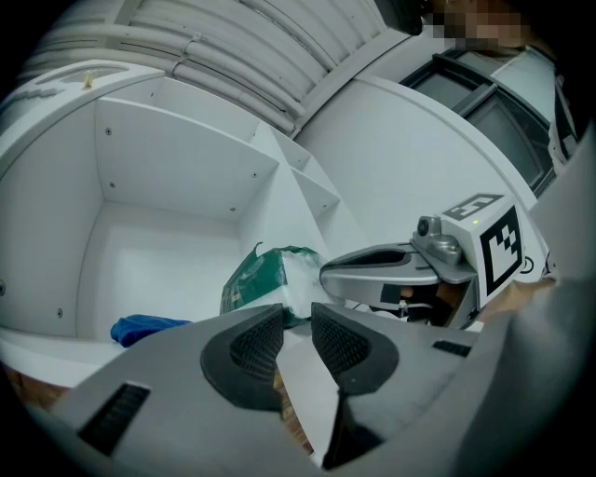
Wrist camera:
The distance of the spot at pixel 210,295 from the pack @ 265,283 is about 23.2 centimetres.
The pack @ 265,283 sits 12.4 centimetres from the camera.
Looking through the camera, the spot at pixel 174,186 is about 23.9 centimetres away.
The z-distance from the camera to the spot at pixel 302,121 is 111.6 centimetres.
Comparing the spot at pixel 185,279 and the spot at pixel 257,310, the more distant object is the spot at pixel 185,279.
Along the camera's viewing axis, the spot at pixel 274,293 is 11.8 centimetres out.
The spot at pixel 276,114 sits 85.7 centimetres from the camera.
